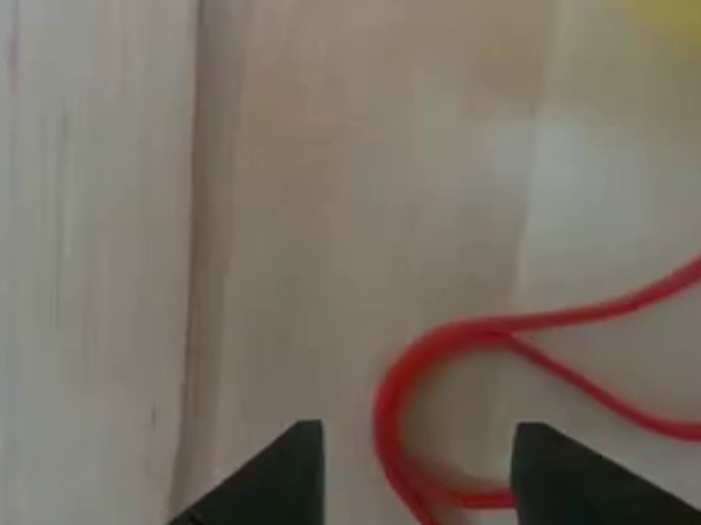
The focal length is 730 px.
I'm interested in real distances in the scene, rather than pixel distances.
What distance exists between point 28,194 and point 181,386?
3.6cm

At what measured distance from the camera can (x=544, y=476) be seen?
0.291ft

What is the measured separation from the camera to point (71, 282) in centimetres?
10.9

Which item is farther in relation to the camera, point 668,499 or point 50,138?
point 50,138

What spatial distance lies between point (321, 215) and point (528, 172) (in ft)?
0.104

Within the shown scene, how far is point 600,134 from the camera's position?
110 millimetres

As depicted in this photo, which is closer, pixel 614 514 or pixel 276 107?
pixel 614 514

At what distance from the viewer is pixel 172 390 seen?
11.2 cm

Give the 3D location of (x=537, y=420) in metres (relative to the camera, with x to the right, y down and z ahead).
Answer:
(0.030, 0.025, 0.115)

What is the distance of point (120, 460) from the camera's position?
113 millimetres

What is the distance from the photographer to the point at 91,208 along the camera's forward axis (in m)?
0.108

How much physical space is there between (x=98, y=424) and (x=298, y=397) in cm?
3.2

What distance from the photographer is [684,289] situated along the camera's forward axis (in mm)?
113

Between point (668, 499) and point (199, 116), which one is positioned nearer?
point (668, 499)

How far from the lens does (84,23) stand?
10.5cm

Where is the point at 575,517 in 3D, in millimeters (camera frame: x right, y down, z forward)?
(25, 29, 80)

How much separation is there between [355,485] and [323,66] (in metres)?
0.064

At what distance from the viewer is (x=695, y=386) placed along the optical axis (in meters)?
0.115

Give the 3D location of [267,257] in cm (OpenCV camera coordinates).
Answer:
(-1.3, 0.0, 11.0)

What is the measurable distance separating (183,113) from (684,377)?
87 mm
